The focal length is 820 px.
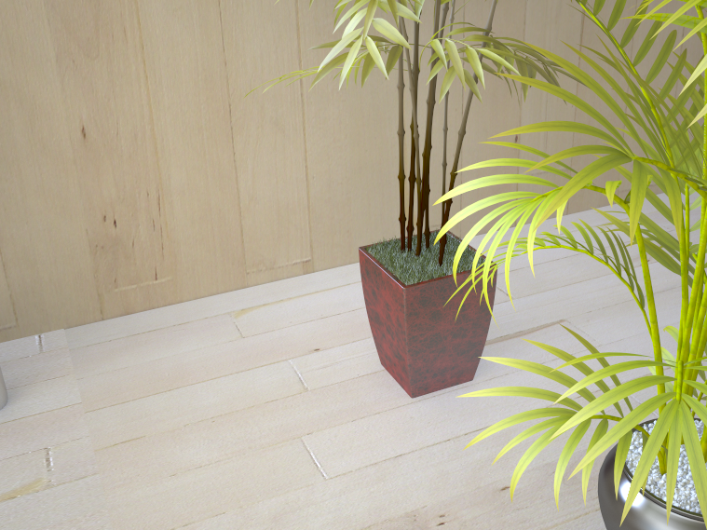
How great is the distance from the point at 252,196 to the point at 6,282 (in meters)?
0.59

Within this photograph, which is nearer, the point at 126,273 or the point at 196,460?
the point at 196,460

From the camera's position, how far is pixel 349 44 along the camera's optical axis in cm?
138

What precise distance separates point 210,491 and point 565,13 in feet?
5.00

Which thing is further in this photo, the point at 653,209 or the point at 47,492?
the point at 653,209

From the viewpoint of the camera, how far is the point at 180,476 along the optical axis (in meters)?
1.46

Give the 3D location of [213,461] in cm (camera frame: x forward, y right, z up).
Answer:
(149, -25, -35)

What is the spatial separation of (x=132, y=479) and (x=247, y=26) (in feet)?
3.27

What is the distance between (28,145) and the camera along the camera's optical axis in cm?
174

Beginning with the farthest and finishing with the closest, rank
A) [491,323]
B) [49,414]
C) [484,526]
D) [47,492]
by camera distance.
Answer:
1. [491,323]
2. [49,414]
3. [47,492]
4. [484,526]

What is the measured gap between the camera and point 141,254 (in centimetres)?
194

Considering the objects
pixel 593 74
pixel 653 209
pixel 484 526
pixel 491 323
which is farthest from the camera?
pixel 653 209

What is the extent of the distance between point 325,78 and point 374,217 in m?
0.41

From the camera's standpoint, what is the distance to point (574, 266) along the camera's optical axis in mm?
2134

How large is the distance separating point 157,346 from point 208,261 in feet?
0.89

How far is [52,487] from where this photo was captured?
144 centimetres

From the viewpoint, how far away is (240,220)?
2.02 metres

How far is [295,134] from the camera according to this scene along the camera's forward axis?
1.99 metres

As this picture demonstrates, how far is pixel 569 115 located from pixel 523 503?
128cm

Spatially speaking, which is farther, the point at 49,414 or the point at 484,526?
the point at 49,414

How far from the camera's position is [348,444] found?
1.52 meters

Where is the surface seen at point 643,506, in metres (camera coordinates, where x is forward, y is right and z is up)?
(1.09, 0.37, -0.31)

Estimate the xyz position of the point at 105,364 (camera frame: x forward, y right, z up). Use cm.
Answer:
(179, -54, -22)
